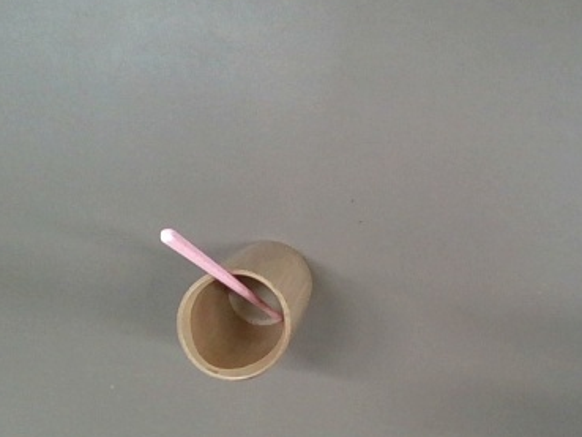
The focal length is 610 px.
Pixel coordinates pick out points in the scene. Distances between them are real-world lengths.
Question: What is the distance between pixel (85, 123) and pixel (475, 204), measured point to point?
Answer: roughly 346 millimeters

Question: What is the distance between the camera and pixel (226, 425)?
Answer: roughly 577 millimeters

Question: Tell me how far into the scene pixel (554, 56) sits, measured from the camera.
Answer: roughly 487 millimeters

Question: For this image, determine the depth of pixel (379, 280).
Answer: roughly 534 millimeters

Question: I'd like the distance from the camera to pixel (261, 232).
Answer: roughly 546 millimeters

